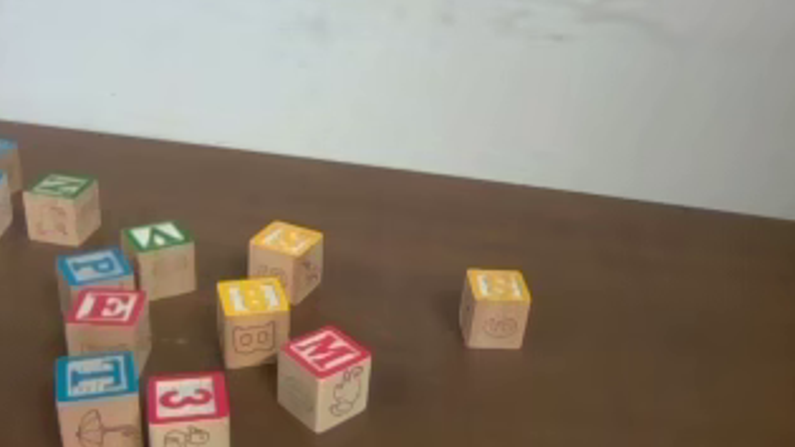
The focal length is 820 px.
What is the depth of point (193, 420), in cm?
31.7
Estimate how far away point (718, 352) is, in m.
0.459
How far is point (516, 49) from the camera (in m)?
0.576
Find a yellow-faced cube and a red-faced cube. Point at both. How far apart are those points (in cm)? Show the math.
Yellow-faced cube: pixel (286, 246), depth ≈ 43.9 cm
Red-faced cube: pixel (185, 407), depth ≈ 32.0 cm
Offset in the image plane ≈ 7.0 cm
Depth offset = 43.9 - 32.0 = 11.9 cm
Distance = √(offset in the image plane² + depth offset²) = √(7.0² + 11.9²) = 13.8 cm
